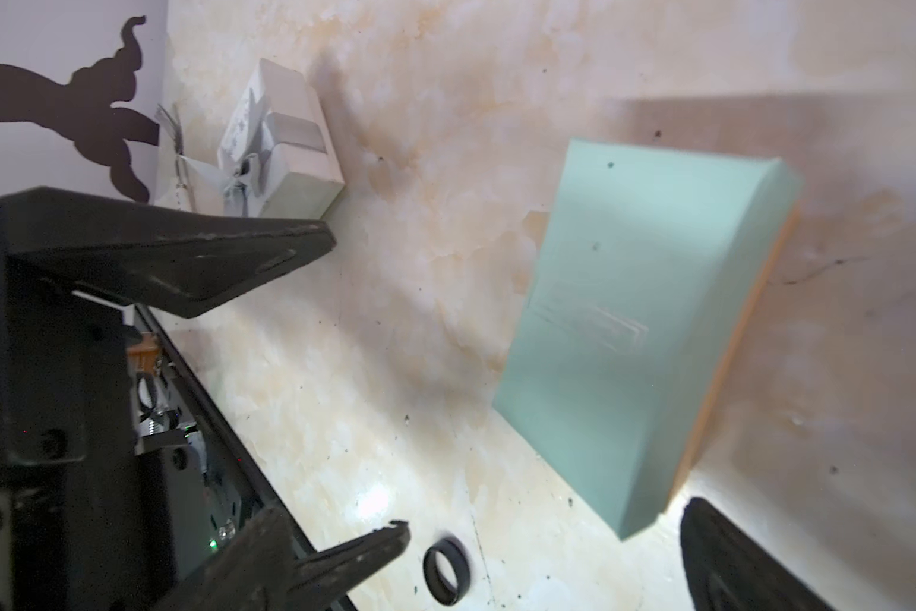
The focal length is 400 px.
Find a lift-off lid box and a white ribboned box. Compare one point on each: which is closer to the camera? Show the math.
Lift-off lid box: pixel (643, 337), depth ≈ 8.6 cm
White ribboned box: pixel (283, 147), depth ≈ 20.2 cm
Depths: 8.6 < 20.2
Closer to the camera: lift-off lid box
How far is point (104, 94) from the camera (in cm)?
47.3
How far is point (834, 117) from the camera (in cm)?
9.8
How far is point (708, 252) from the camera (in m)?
0.078
